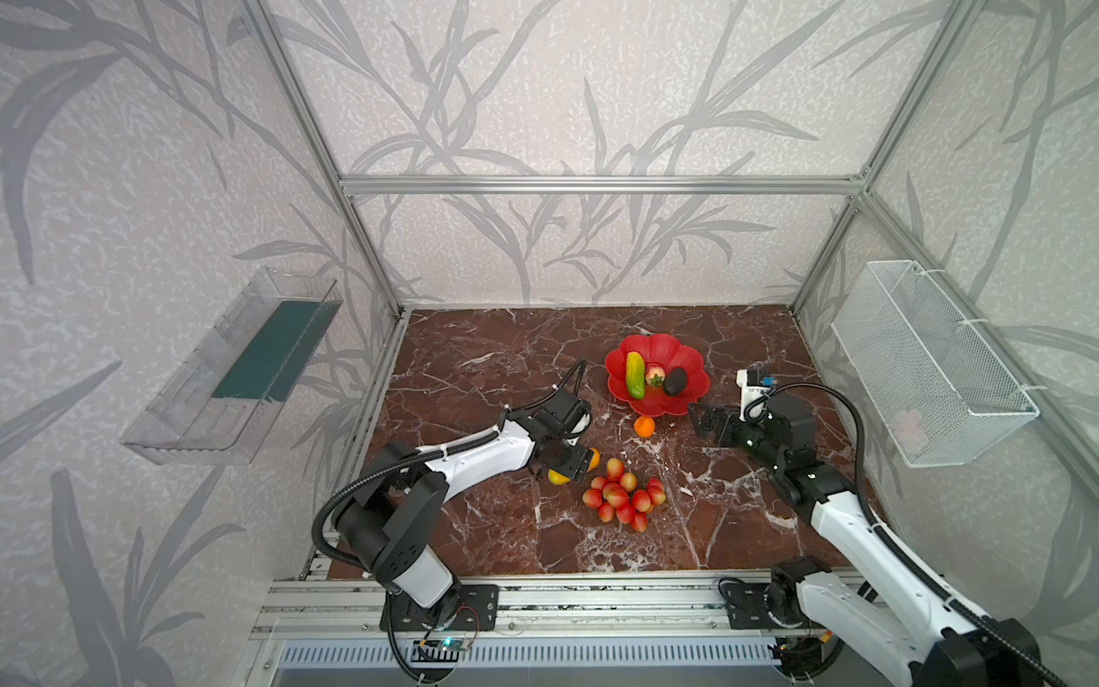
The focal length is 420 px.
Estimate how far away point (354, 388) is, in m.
1.07
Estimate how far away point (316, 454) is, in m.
0.92
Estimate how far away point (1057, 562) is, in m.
0.61
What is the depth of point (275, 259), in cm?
79.6
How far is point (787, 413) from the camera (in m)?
0.62
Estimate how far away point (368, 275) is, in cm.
112.6
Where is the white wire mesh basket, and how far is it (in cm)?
(933, 403), 78.8 cm
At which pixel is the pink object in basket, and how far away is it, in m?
(907, 427), 0.753 m
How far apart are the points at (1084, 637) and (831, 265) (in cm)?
81.8
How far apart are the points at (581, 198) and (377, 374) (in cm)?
71.5
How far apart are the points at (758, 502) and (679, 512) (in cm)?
17.0
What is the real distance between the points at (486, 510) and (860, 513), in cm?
65.3
